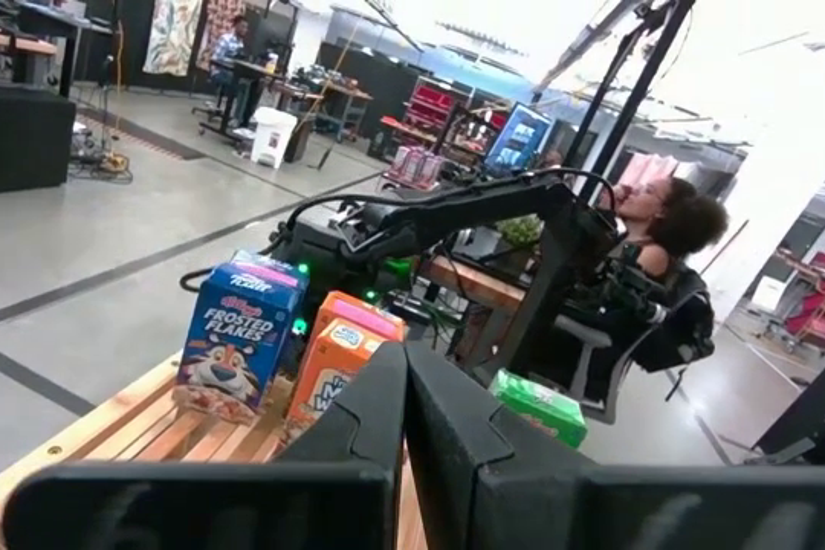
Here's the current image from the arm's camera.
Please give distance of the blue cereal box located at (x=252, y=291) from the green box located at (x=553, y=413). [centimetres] Somewhere around 25.1 cm.
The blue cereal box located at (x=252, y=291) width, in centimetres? roughly 7.5 cm
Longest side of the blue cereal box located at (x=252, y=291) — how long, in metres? Estimated 0.140 m.
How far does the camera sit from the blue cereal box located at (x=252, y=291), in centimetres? It's roughly 38.9 cm from the lens.
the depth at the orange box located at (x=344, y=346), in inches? It's roughly 14.4 in from the lens.
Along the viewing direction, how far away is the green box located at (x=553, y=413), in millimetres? 377 mm from the camera.
